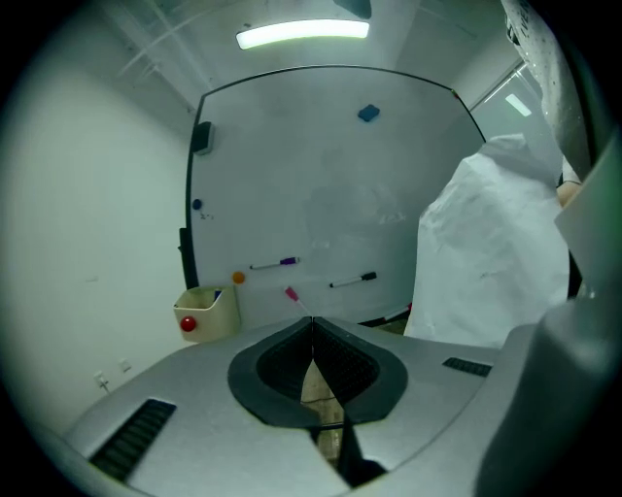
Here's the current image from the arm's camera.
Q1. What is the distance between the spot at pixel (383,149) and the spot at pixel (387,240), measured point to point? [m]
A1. Around 0.250 m, point to point.

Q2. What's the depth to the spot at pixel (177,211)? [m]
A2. The camera is 0.355 m from the spot at pixel (177,211).

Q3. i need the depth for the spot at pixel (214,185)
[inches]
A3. That's 13.5 in.

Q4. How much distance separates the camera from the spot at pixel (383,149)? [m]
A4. Looks like 0.331 m.

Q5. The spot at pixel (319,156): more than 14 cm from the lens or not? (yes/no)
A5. yes

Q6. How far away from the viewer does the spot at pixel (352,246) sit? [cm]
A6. Close to 33.0 cm.

